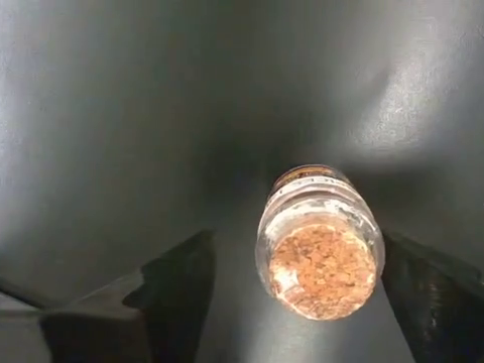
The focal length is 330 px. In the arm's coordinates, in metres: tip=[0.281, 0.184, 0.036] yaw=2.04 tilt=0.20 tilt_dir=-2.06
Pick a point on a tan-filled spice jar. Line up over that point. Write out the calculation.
Tan-filled spice jar: at (320, 243)
Going straight down, the gripper lands at: (298, 241)
Gap right in the image ≈ 0.007 m
Gap up in the image ≈ 0.007 m
Image right, in the arm's axes = (cos(yaw), sin(yaw)) = (cos(2.04), sin(2.04)) = (-0.452, 0.892)
Image up, in the arm's axes = (-sin(yaw), cos(yaw)) = (-0.892, -0.452)
Move = gap right × image right + gap up × image up = 0.007 × (-0.452, 0.892) + 0.007 × (-0.892, -0.452) = (-0.009, 0.003) m
Target = tip + move = (0.281, 0.184) + (-0.009, 0.003) = (0.272, 0.187) m
Distance to move = √((-0.009)² + 0.003²) = 0.009 m
Already lined up (within 0.02 m)? 0.009 < 0.02, so yes
